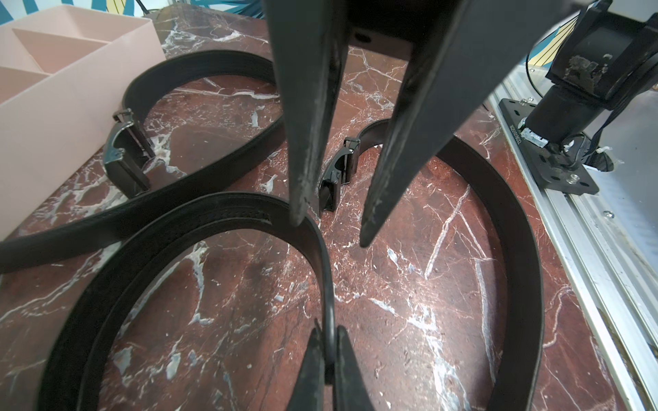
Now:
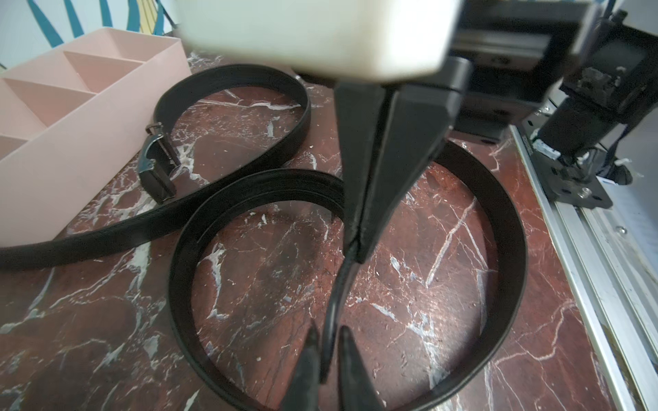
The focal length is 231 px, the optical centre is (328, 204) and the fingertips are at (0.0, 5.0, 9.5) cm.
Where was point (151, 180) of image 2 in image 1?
[120, 172]
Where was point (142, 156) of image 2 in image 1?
[109, 145]
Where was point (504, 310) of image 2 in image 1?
[509, 297]
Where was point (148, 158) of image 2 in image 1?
[115, 147]
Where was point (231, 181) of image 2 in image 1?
[213, 173]
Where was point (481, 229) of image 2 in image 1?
[476, 218]
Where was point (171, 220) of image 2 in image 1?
[144, 216]
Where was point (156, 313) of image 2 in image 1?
[128, 321]
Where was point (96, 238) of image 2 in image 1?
[54, 239]
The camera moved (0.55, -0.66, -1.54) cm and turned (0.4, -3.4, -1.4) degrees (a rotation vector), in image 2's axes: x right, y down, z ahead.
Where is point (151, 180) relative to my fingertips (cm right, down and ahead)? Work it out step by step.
In image 1: (120, 172)
Lens distortion: small
Without the rotation = (120, 172) rotated by (-0.4, 3.4, 1.4) degrees = (145, 171)
Disparity in y = 171 - 180 = -9 px, too small to triangulate
Depth ≈ 22.2 cm
Right of the camera = (x - centre x) × depth / focal length = (151 - 328) × 22.2 / 231 = -17.0 cm
Down from the camera = (y - centre y) × depth / focal length = (180 - 204) × 22.2 / 231 = -2.3 cm
Offset = (right, down, depth) - fingertips = (-17.0, -2.3, 22.2) - (0.0, 5.0, 9.5) = (-17.0, -7.3, 12.7) cm
Would the fingertips close on that exact spot? no
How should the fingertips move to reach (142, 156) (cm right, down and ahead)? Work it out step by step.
In image 1: (109, 145)
Lens distortion: small
Without the rotation = (109, 145) rotated by (-0.4, 3.4, 1.4) degrees = (135, 145)
Disparity in y = 145 - 156 = -11 px
Pixels from centre = 145 - 204 = -59 px
Depth = (focal length × move down - pixels from centre × move ahead) / disparity = (231 × (-0.66) - (-59) × (-1.54)) / (-11) = (-152.46 - 90.86) / (-11) = -243.32 / (-11) = 22.1 cm
Right of the camera ≈ -17.9 cm
Down from the camera ≈ -4.4 cm
Offset = (right, down, depth) - fingertips = (-17.9, -4.4, 22.1) - (0.0, 5.0, 9.5) = (-17.9, -9.4, 12.6) cm
Would the fingertips close on that exact spot? no
